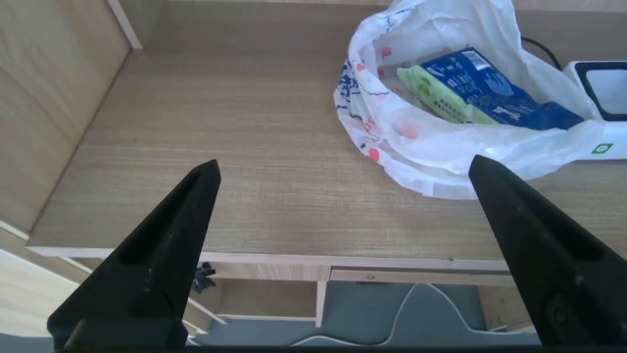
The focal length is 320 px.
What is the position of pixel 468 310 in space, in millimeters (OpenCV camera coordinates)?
(476, 388, 988)

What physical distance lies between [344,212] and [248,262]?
11.7 cm

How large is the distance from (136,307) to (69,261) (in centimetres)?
41.6

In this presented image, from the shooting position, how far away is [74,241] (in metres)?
0.333

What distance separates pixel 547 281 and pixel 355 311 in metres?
0.973

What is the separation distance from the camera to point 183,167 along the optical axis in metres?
0.382

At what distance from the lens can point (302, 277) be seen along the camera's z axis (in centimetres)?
44.3

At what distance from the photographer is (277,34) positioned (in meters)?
0.525

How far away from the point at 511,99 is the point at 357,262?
27.8 cm

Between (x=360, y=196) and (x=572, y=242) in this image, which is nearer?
(x=572, y=242)

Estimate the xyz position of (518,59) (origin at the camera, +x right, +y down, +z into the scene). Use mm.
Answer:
(261, -157, 408)

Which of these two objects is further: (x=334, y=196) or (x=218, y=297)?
(x=218, y=297)

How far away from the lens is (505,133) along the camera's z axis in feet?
0.976

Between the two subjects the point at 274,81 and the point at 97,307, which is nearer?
the point at 97,307

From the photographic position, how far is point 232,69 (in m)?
0.477

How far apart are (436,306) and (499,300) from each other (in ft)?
0.582

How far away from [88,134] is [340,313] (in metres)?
0.815

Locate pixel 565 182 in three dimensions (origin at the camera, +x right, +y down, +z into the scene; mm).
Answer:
(305, -1, 389)

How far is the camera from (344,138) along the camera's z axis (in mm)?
412

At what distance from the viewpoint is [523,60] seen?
0.405 metres

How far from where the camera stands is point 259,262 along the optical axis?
0.347 m

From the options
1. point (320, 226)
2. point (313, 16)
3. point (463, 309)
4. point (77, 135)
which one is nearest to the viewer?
point (320, 226)

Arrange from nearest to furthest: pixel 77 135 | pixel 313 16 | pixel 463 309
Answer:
pixel 77 135, pixel 313 16, pixel 463 309
